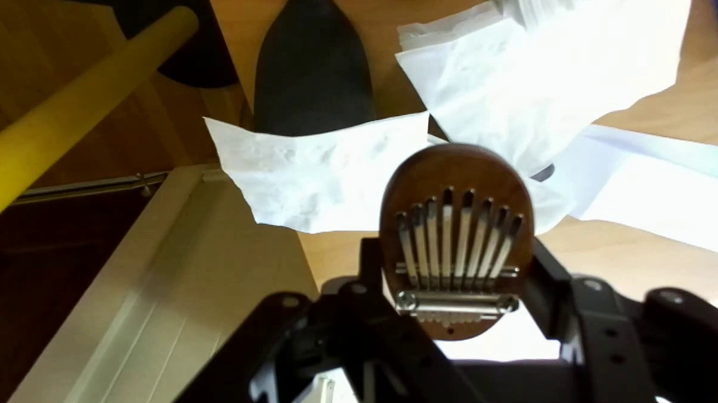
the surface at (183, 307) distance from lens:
82.4 centimeters
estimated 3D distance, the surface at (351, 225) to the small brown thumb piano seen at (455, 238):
28.1 centimeters
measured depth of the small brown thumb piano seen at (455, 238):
14.6 centimeters
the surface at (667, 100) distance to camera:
34.6 centimeters
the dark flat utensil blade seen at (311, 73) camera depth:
32.0 centimeters
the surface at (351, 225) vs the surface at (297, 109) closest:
the surface at (297, 109)
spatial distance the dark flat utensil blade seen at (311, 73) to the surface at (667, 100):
28.2 centimeters
